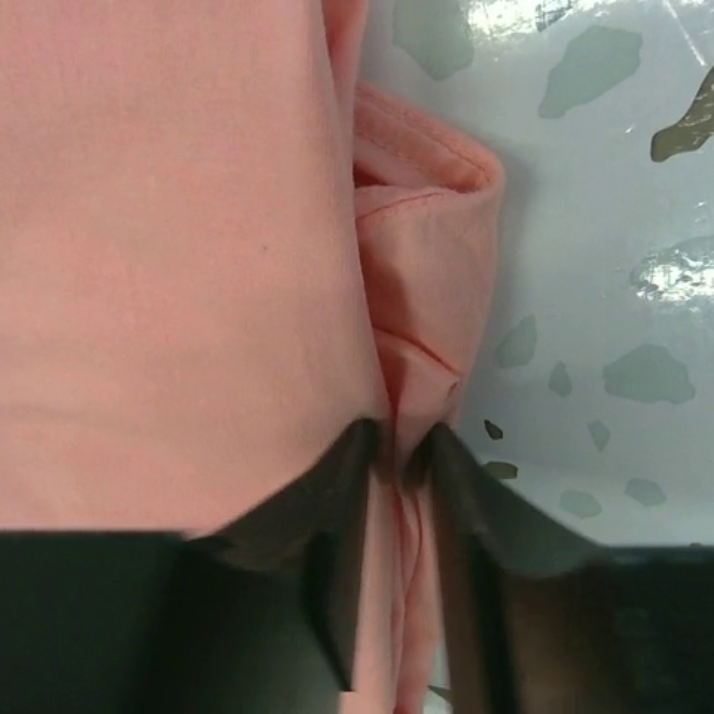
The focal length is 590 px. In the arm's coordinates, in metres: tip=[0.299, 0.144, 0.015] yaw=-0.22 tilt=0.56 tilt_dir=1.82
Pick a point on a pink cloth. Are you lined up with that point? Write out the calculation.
Pink cloth: at (168, 293)
Where the gripper would land: (397, 436)
Error right in the picture ≈ -0.051 m
Error up in the picture ≈ 0.038 m
Picture right, in the arm's axes = (cos(yaw), sin(yaw)) = (cos(-0.22), sin(-0.22)) = (0.976, -0.218)
Picture up, in the arm's axes = (-sin(yaw), cos(yaw)) = (0.218, 0.976)
Move = error right · picture right + error up · picture up = -0.051 · (0.976, -0.218) + 0.038 · (0.218, 0.976) = (-0.041, 0.048) m
Target = tip + move = (0.299, 0.144) + (-0.041, 0.048) = (0.258, 0.192) m
Distance to move = √((-0.041)² + 0.048²) = 0.063 m
Lined up (within 0.02 m)? 0.063 ≥ 0.02, so no
